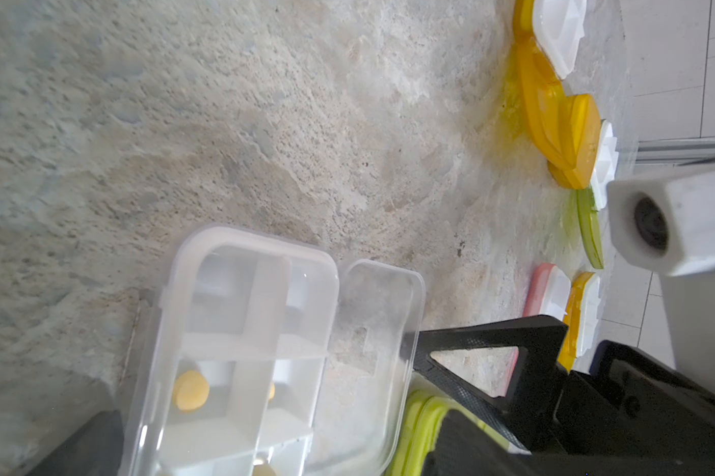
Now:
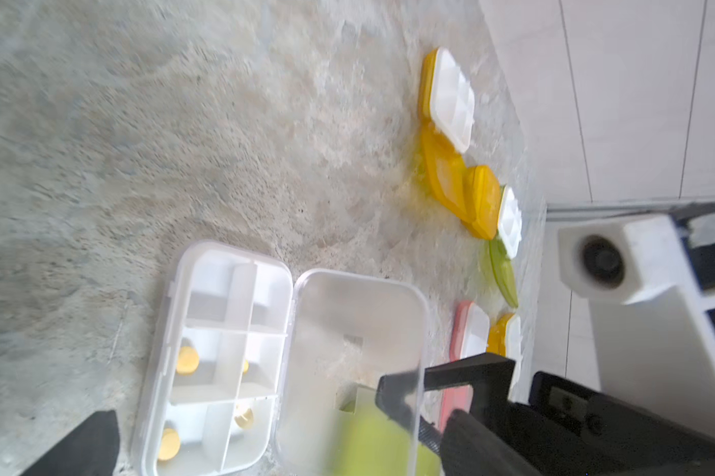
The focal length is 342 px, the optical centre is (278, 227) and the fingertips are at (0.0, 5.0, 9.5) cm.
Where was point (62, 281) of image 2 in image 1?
[44, 285]
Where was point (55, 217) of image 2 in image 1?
[22, 192]
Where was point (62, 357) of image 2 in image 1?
[55, 385]
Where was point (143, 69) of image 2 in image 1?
out of view
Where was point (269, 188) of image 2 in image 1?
[326, 135]
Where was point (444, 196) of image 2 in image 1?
[543, 136]
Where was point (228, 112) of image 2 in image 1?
[269, 23]
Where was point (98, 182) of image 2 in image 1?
[83, 136]
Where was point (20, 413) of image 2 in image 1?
[4, 463]
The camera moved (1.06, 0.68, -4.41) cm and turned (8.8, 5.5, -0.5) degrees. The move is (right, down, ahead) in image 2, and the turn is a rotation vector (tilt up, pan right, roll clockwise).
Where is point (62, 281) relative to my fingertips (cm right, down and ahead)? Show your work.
Same point in image 1: (44, 285)
Lens distortion: small
Without the rotation = (44, 285) rotated by (-8.8, -5.5, 0.5) degrees = (-20, 345)
Shift in x = -20 - 62 = -82 px
Pixels from centre = -20 - 278 = -298 px
Depth = (focal length * move right - pixels from centre * move ahead) / shift = (342 * 1.06 - (-298) * (-4.41)) / (-82) = (362.52 - 1314.18) / (-82) = -951.66 / (-82) = 11.6 cm
Right of the camera = (x - centre x) * depth / focal length = (62 - 278) * 11.6 / 342 = -7.3 cm
Down from the camera = (y - centre y) * depth / focal length = (281 - 227) * 11.6 / 342 = 1.8 cm
Offset = (right, down, depth) - fingertips = (-7.3, 1.8, 11.6) - (0.0, 5.0, 9.5) = (-7.3, -3.2, 2.1) cm
If I closed now, would that point be between the fingertips? no
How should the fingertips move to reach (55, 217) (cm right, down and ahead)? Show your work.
Same point in image 1: (22, 192)
Lens distortion: small
Without the rotation = (22, 192) rotated by (-8.8, -5.5, 0.5) degrees = (-32, 241)
Shift in x = -32 - 55 = -87 px
Pixels from centre = -32 - 278 = -310 px
Depth = (focal length * move right - pixels from centre * move ahead) / shift = (342 * 1.06 - (-310) * (-4.41)) / (-87) = (362.52 - 1367.1) / (-87) = -1004.58 / (-87) = 11.5 cm
Right of the camera = (x - centre x) * depth / focal length = (55 - 278) * 11.5 / 342 = -7.5 cm
Down from the camera = (y - centre y) * depth / focal length = (217 - 227) * 11.5 / 342 = -0.3 cm
Offset = (right, down, depth) - fingertips = (-7.5, -0.3, 11.5) - (0.0, 5.0, 9.5) = (-7.5, -5.3, 2.0) cm
If I closed now, would that point be between the fingertips? no
